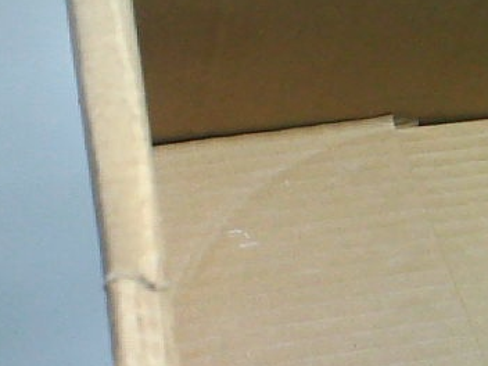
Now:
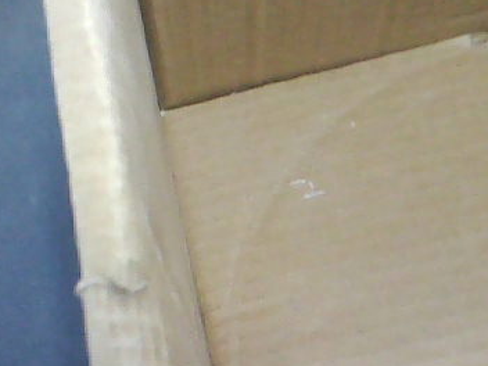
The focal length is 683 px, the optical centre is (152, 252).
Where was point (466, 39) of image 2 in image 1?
[389, 119]
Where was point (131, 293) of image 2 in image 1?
moved
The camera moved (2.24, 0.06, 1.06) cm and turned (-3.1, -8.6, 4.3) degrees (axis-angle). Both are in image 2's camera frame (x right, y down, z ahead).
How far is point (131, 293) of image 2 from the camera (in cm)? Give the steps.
In image 1: it moved, so can't triangulate
Depth ≈ 11.1 cm
